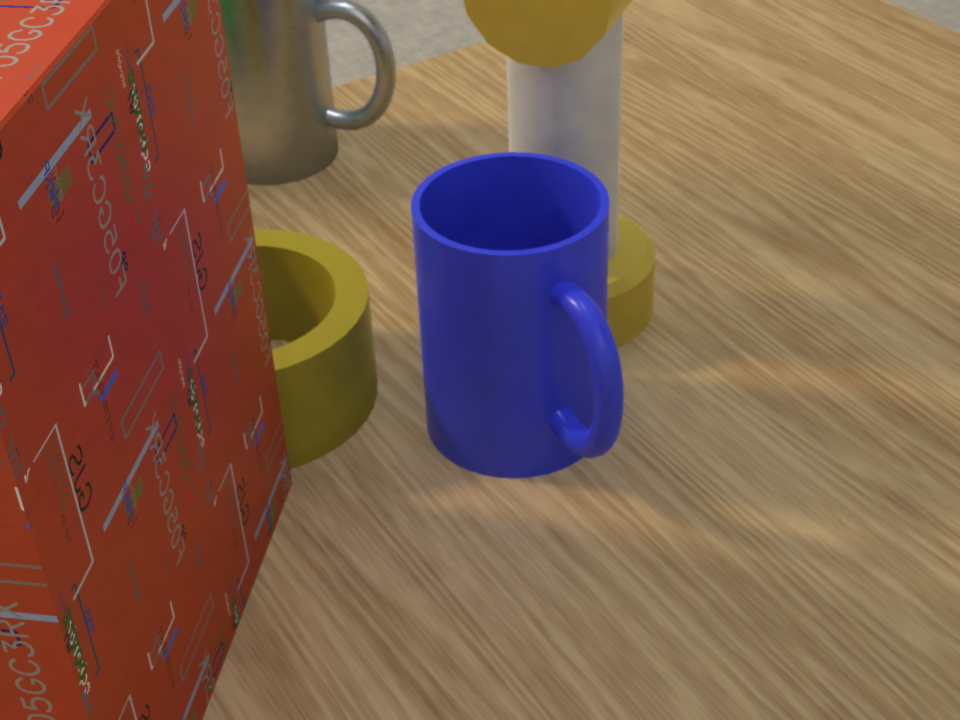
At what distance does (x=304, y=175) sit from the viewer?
2.420ft

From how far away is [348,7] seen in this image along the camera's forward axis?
0.70 m

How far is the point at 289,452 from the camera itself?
0.56m

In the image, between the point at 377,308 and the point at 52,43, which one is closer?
the point at 52,43

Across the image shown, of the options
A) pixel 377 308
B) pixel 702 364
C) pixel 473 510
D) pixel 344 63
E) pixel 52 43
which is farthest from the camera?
pixel 344 63

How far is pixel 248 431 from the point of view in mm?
495

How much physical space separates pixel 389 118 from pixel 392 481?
292mm

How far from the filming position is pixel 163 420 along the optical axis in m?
0.41

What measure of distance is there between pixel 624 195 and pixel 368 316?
0.638ft

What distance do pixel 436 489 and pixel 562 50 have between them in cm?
16.8

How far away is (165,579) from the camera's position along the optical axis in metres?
0.42

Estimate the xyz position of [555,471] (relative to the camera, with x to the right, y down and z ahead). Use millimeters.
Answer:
(29, 42, 556)

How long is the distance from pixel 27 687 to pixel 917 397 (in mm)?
366

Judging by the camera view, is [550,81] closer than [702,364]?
Yes

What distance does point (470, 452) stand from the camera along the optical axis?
552 millimetres

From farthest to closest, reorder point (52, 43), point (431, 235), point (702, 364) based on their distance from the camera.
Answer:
point (702, 364), point (431, 235), point (52, 43)

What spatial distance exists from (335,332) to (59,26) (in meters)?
0.22

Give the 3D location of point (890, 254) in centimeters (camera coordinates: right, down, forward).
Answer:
(18.7, -4.8, 66.6)

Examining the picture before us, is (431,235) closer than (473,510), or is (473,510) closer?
(431,235)

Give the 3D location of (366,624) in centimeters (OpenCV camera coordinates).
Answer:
(-3.9, 9.0, 49.8)

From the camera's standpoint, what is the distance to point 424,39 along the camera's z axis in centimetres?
242.5

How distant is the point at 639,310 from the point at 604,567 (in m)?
0.14

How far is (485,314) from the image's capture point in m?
0.51
